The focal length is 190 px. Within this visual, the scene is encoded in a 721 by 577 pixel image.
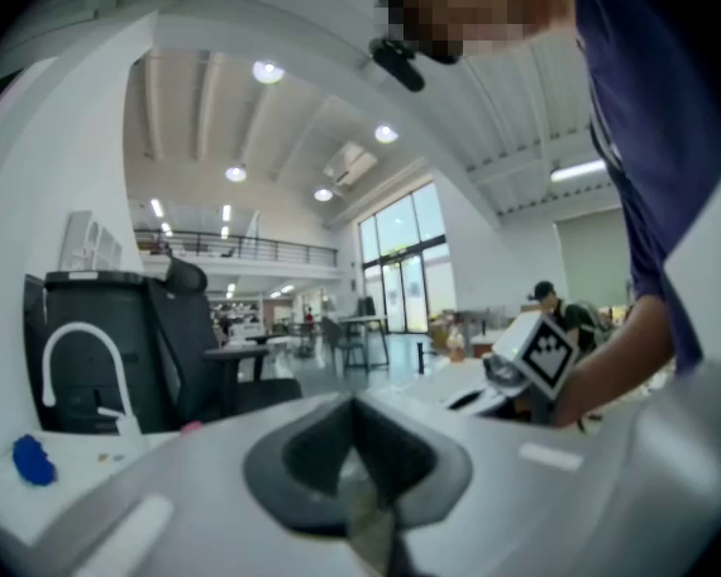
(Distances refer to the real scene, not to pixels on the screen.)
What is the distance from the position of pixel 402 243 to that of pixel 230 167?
529.3cm

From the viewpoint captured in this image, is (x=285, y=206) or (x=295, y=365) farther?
(x=285, y=206)

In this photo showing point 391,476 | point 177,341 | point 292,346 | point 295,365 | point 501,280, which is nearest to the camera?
point 391,476

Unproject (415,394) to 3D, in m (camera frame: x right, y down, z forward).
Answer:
(0.226, 0.422, 0.690)

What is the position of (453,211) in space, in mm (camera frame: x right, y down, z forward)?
(2187, -1819, 4162)

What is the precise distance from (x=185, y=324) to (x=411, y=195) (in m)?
6.02

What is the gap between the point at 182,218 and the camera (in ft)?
13.35

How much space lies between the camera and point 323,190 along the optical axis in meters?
5.68

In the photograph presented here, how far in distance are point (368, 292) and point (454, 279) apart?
9.856 ft

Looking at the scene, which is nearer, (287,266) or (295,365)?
(295,365)

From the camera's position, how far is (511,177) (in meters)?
2.30

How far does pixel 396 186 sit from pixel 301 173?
3048 millimetres

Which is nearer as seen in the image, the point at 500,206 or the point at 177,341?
the point at 177,341

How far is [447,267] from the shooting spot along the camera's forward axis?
181.20 inches

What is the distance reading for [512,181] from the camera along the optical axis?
7.796 ft

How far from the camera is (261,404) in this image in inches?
25.52

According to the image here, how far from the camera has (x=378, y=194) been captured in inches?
226.35

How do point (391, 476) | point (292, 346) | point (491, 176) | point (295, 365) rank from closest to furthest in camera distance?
point (391, 476) → point (491, 176) → point (295, 365) → point (292, 346)

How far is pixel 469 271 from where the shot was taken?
3.91m

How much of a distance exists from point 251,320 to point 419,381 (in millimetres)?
5804

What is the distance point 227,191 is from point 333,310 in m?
5.33

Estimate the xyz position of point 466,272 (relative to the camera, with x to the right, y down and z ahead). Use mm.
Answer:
(2335, -372, 3966)

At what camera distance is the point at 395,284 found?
5.73 meters
